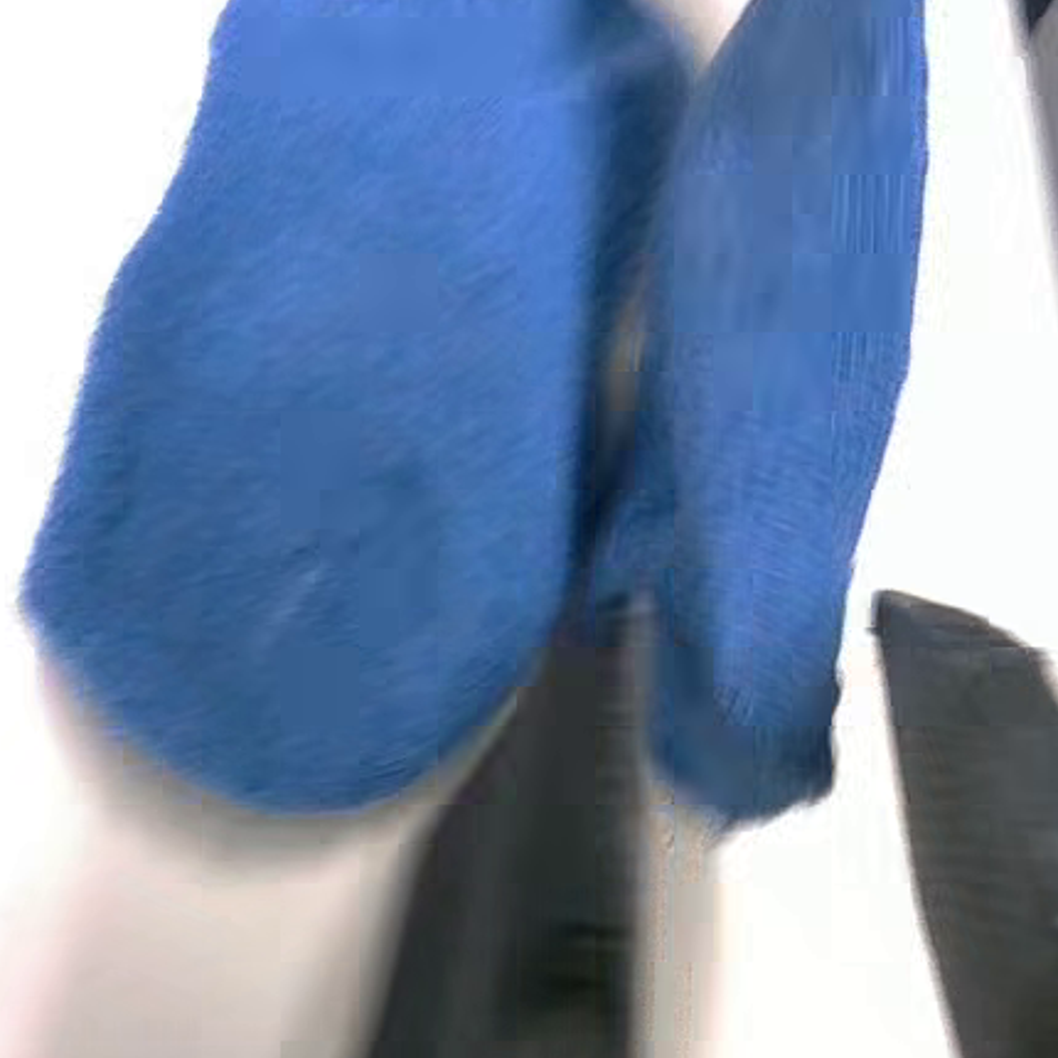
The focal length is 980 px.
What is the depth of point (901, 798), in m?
0.088
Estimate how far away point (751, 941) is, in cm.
12.1
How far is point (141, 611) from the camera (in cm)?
11.2
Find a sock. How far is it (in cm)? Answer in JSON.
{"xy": [298, 576], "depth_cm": 11.8}
